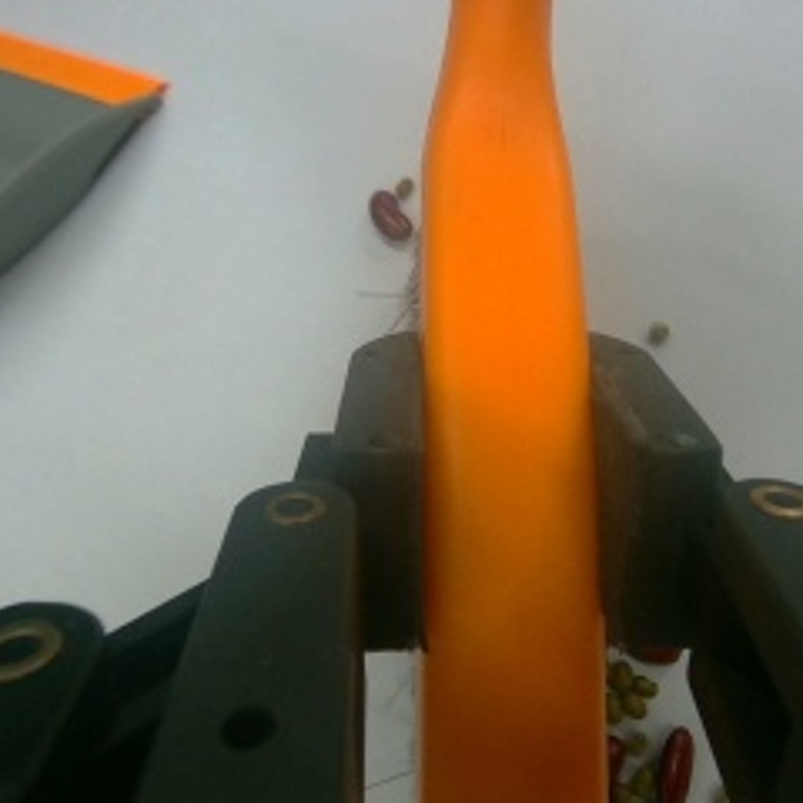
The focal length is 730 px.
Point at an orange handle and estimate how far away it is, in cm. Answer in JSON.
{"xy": [513, 660], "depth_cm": 8.1}
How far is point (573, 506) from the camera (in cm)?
8.6
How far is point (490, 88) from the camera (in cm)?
8.8
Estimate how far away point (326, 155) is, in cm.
20.1
